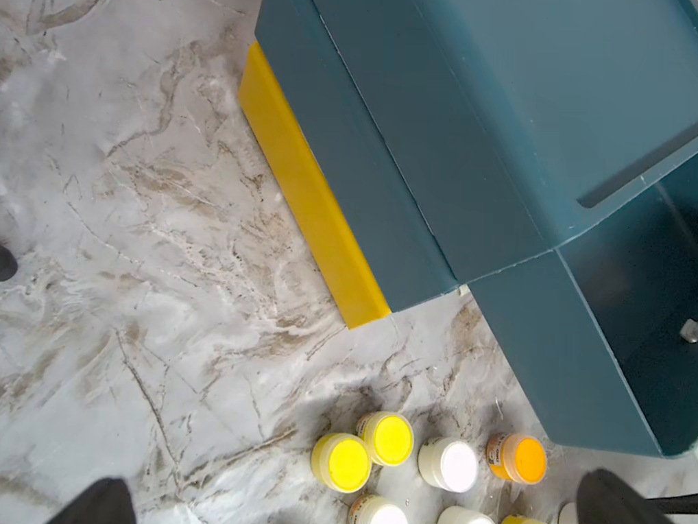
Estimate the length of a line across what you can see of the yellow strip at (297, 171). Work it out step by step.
Actual size ≈ 19.4 cm
Edge pixels: (246, 66), (370, 321)
Size in the image = sqrt((370 - 246)^2 + (321 - 66)^2) = 284 px
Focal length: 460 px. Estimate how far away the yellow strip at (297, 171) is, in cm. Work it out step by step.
Depth = focal length * actual size / size in the image = 460 * 19.4 / 284 = 31.4 cm
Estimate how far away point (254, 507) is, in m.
0.308
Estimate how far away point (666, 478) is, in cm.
44.2
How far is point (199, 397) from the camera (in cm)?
31.5
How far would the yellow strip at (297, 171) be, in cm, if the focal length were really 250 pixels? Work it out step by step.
Depth = focal length * actual size / size in the image = 250 * 19.4 / 284 = 17.1 cm
